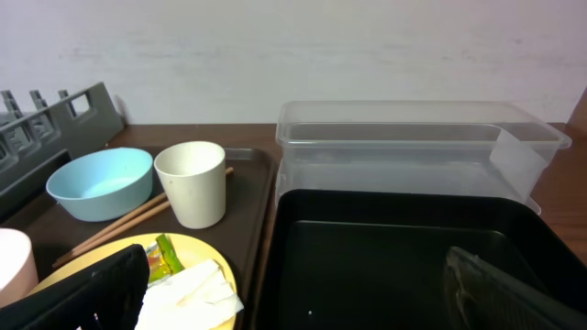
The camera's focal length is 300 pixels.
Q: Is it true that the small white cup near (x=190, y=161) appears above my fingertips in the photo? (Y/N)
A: Y
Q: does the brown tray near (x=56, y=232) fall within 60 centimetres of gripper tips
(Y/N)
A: Y
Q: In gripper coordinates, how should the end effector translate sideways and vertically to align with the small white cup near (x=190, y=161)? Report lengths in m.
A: Left 0.122 metres and down 0.075 metres
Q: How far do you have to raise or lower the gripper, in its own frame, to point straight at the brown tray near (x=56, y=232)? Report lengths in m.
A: Down 0.145 metres
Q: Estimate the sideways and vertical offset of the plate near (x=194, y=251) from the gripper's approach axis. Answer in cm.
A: Left 10.2 centimetres and down 14.2 centimetres
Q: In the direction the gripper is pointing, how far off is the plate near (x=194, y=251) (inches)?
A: 6.8 inches
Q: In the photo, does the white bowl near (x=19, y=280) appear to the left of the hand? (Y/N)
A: Y
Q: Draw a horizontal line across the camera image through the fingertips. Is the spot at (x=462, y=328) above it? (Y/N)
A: N
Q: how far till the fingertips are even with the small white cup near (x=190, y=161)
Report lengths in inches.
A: 9.9 inches
